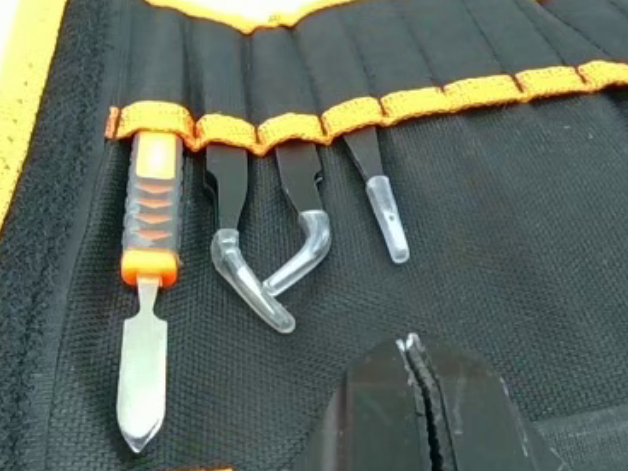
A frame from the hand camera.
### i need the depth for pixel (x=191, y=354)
4.6 inches.

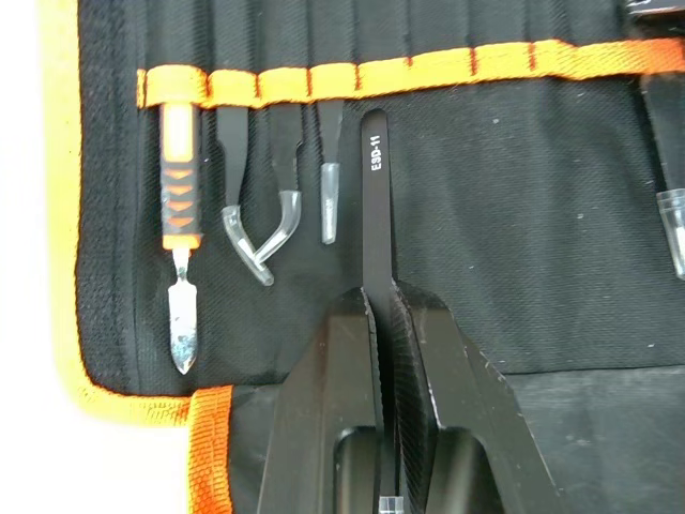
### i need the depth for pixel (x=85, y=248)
4.6 inches.

